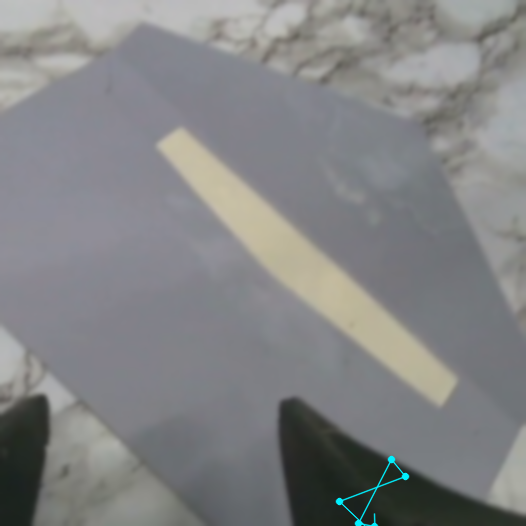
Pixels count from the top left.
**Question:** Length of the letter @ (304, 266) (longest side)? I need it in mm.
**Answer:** around 146 mm

